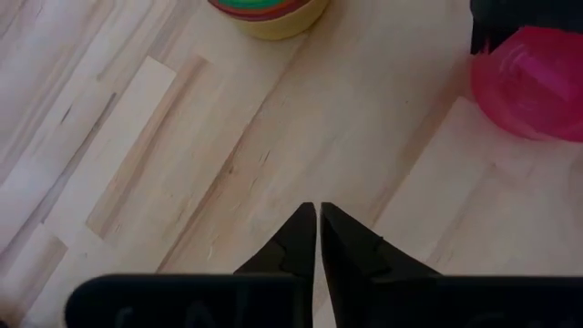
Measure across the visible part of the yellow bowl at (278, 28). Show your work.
Real span ≈ 7.3 cm
Edges: (243, 31), (322, 14)
Span in the image = √((322 - 243)² + (31 - 14)²) = 81 px
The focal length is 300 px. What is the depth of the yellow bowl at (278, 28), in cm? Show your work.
Distance = focal length · real span / span in the image = 300 · 7.3 / 81 = 27.0 cm
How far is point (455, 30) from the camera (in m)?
0.25
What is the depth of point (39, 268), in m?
0.30
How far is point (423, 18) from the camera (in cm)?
25.2
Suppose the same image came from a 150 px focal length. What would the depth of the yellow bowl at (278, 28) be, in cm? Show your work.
Distance = focal length · real span / span in the image = 150 · 7.3 / 81 = 13.5 cm
